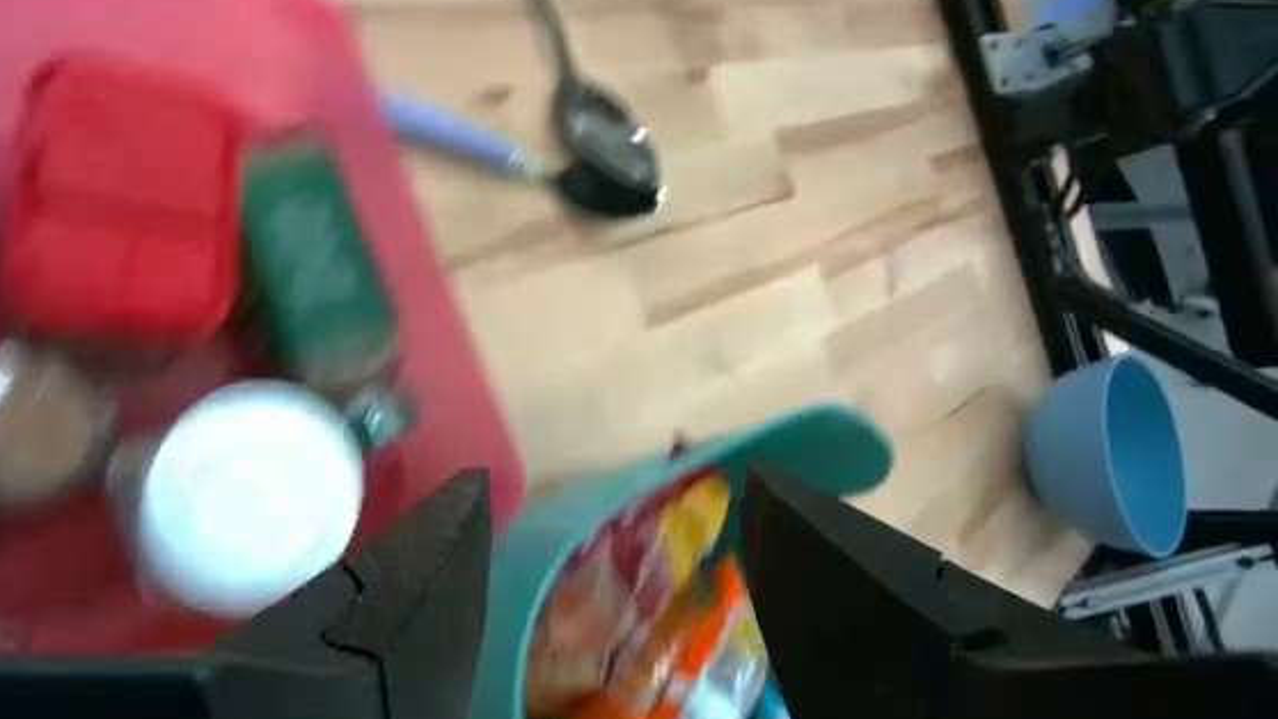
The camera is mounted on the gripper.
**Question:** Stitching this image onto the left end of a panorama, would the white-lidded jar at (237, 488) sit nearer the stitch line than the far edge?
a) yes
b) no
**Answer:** b

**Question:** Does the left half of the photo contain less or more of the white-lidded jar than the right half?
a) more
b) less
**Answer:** a

